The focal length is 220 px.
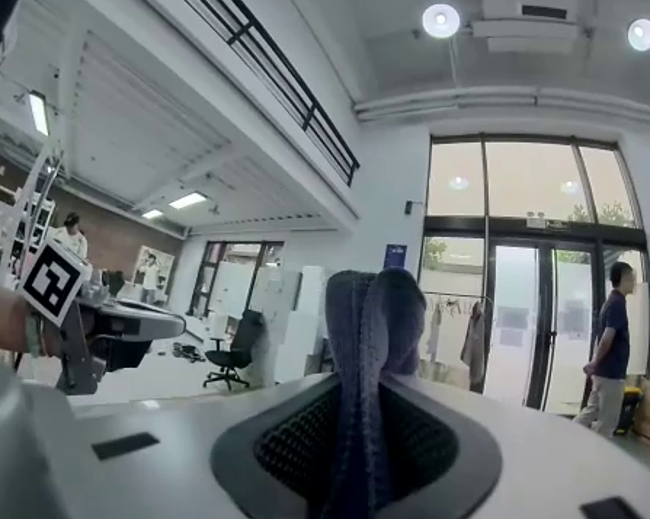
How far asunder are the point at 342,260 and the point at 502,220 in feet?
7.540

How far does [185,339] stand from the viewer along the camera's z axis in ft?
13.968

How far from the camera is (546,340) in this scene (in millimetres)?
1701

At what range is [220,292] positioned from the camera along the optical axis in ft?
15.204

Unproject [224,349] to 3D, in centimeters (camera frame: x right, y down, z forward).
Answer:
(-165.3, 142.9, 334.5)

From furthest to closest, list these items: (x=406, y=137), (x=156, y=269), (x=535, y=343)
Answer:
(x=156, y=269) → (x=406, y=137) → (x=535, y=343)

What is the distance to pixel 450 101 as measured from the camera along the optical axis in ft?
8.812

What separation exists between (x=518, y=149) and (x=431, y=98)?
1.606m

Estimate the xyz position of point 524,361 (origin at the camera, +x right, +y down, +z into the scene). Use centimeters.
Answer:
(228.1, 120.3, 178.8)

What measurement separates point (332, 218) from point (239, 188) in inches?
61.11

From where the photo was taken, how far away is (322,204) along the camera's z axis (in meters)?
2.612

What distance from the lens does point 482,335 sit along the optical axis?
1.784 m

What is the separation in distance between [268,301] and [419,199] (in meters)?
2.597

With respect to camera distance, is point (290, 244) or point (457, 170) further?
point (290, 244)

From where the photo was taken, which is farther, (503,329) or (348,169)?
(348,169)

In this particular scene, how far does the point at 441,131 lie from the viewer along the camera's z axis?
10.184ft

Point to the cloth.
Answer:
[362,340]

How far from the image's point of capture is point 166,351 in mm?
3348
